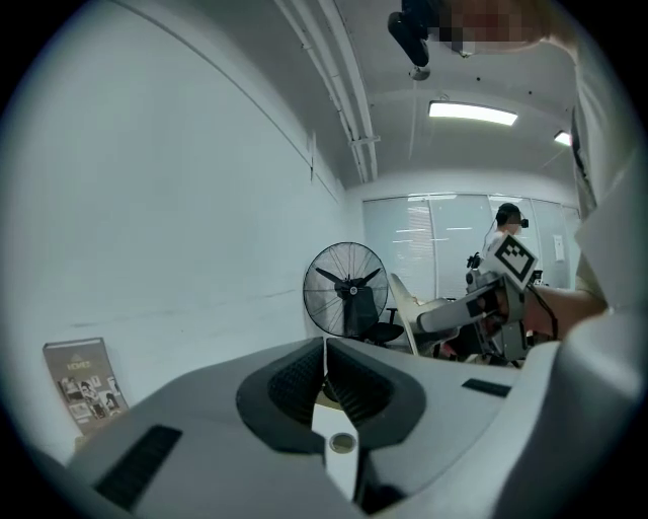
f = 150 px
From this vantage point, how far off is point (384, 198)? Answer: 2460 mm
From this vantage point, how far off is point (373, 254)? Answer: 1311 mm
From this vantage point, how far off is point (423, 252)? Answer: 2169 mm
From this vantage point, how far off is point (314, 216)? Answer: 1364 mm
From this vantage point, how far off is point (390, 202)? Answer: 2428 mm
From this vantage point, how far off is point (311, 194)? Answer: 1327 mm
